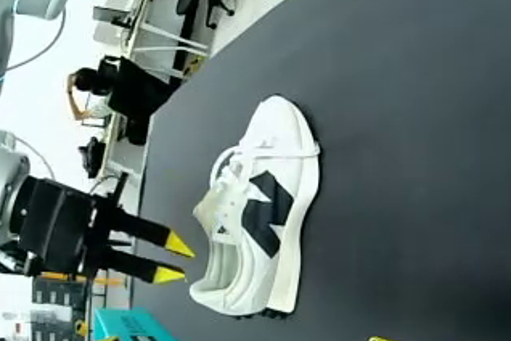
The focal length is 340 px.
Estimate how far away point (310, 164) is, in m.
0.398
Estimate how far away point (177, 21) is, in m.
3.582
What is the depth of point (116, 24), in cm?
291.6
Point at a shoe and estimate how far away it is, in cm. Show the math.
Location: (265, 182)
Edge pixels: (233, 314), (276, 96)
Size in the image = √((276 - 233)² + (314 - 96)²) = 222 px
Physical size ≈ 27.9 cm
Distance = focal length · physical size / size in the image = 340 · 27.9 / 222 = 42.7 cm
